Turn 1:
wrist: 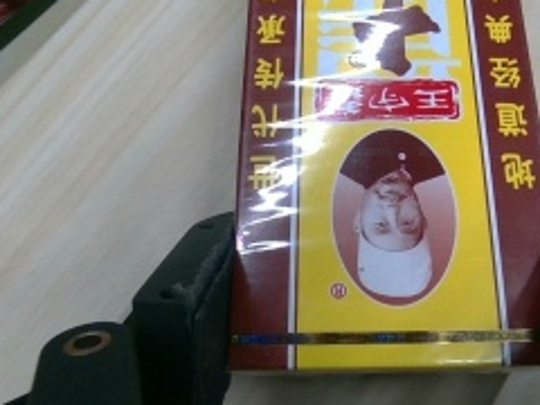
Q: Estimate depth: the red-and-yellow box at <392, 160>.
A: It's about 85 mm away.
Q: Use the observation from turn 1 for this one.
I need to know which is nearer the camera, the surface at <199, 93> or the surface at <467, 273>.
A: Looks like the surface at <467, 273>.
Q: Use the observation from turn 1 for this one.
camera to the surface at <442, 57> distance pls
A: Roughly 91 mm from the viewpoint.
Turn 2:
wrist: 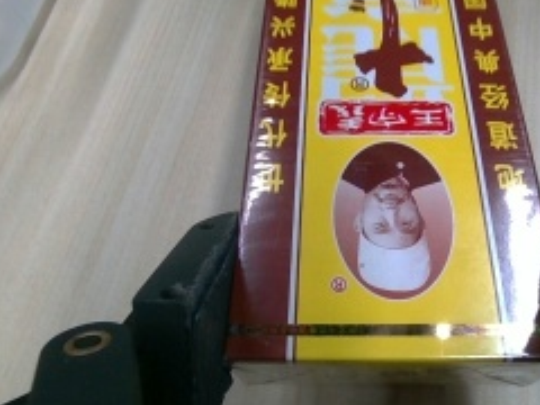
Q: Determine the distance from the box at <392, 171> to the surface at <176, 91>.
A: Around 103 mm.
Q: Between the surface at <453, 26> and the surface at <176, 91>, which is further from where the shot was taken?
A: The surface at <176, 91> is the farther one.
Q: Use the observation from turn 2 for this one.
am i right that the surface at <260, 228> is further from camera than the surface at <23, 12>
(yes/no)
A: No
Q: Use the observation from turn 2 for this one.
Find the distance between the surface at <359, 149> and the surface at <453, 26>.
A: Roughly 40 mm.
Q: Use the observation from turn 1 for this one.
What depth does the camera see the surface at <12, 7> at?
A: Approximately 137 mm.
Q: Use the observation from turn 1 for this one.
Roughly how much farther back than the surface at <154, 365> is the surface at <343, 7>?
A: It's 30 mm farther away.
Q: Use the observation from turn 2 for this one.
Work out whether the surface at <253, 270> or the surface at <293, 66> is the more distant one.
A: The surface at <293, 66> is more distant.
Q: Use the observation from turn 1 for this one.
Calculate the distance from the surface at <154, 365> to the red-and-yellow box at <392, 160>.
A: Around 50 mm, point to point.
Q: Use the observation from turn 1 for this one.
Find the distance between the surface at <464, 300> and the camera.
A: Looks like 74 mm.
